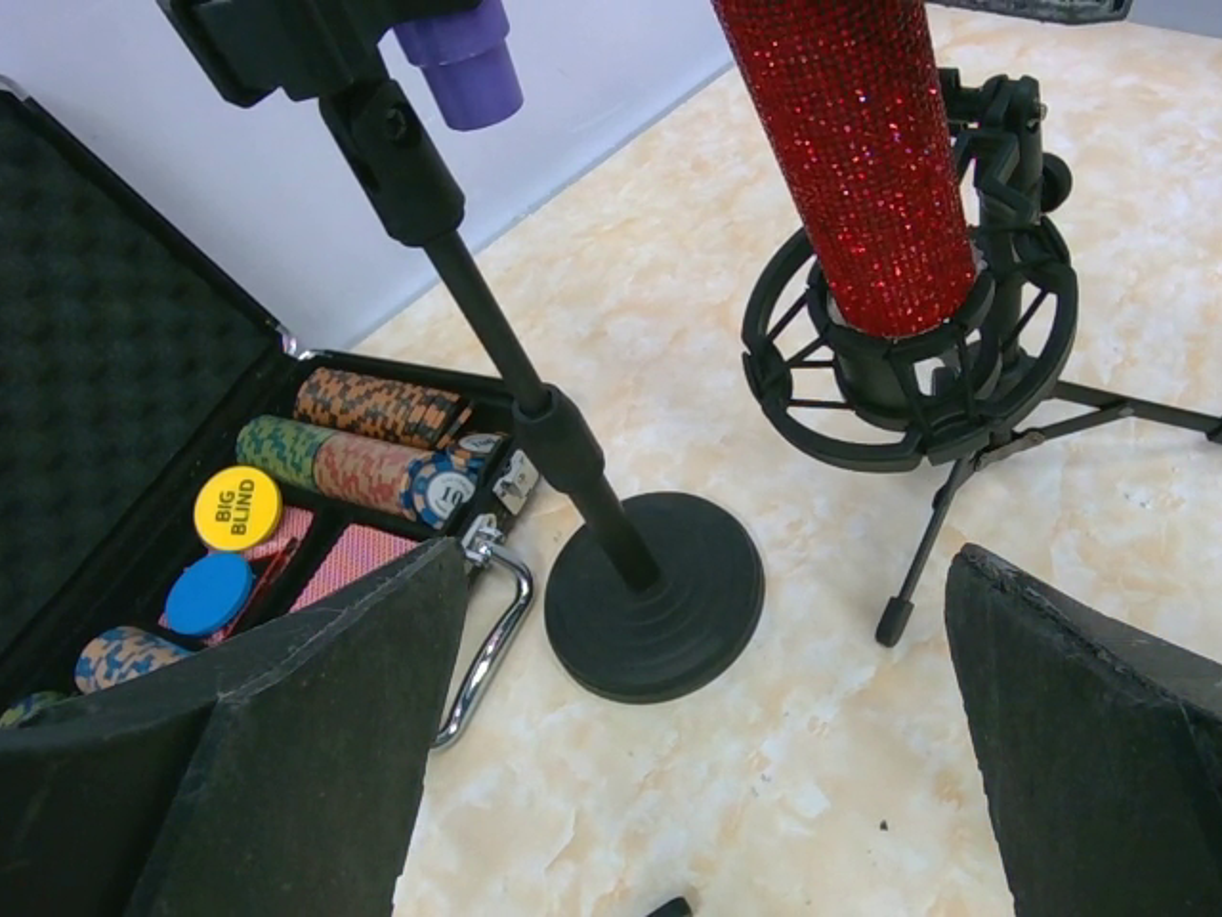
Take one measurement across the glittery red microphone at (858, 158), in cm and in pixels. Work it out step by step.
Actual size ≈ 3.8 cm
Opposite edges: (783, 174), (947, 141)
Size in the image = √((947 − 783)² + (174 − 141)²) = 167 px
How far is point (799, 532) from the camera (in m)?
0.412
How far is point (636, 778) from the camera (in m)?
0.358
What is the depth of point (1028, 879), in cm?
11.0
